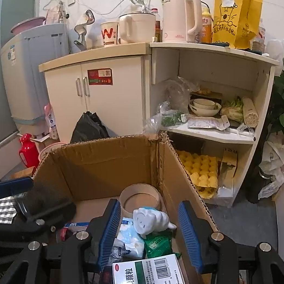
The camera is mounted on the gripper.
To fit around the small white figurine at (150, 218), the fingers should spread 6.0 cm.
